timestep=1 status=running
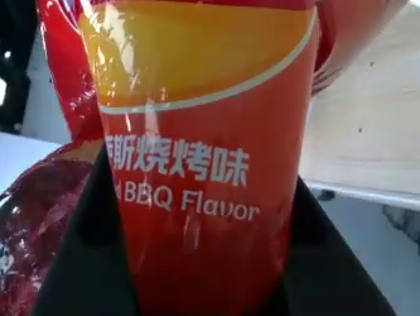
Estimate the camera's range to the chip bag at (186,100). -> 6.6 cm
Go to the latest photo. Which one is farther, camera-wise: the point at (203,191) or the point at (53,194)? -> The point at (53,194)
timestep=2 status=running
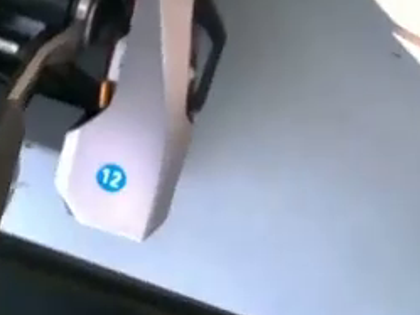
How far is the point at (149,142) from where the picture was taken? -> 82.3 cm
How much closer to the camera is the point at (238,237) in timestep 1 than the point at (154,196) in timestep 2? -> 77.0 cm
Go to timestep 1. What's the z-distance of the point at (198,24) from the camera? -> 6.5 cm
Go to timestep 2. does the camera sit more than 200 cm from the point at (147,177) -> No
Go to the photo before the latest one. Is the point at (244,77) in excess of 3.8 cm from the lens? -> Yes
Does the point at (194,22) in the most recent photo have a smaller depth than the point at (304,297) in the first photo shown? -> No
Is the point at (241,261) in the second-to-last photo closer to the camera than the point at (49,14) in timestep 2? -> Yes
